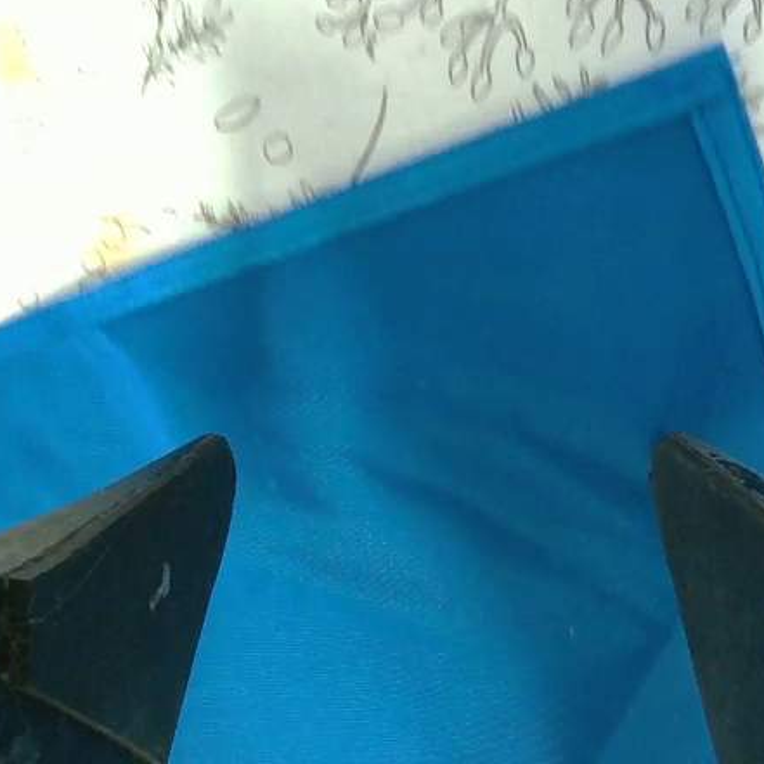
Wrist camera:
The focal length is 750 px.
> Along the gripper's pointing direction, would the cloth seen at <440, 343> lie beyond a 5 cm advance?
no
